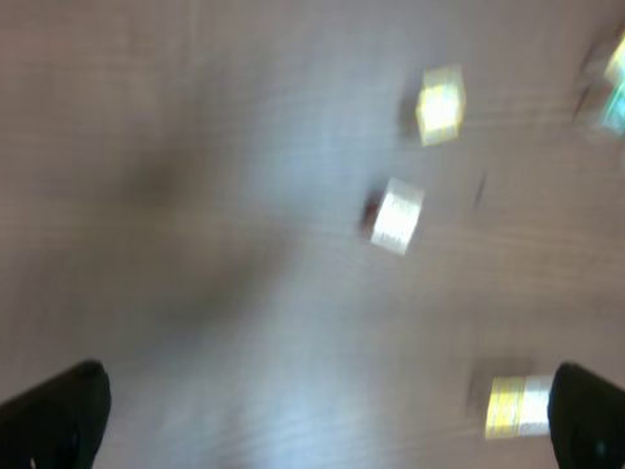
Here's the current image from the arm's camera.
Prompt: Where along the depth axis is pixel (554,259), counting from the camera? Round it.
Response: Around 38 centimeters

Prompt: Work out how far pixel (430,38) is from the camera's viewpoint. Round it.
Response: Around 33 centimeters

Prompt: From the camera, how far is pixel (89,262)? Round it.
Response: Around 32 centimeters

Prompt: Depth to pixel (46,258), please. Round it.
Response: Around 32 centimeters

Prompt: What distance is pixel (361,227) from the camera at? Round it.
Response: Around 35 centimeters

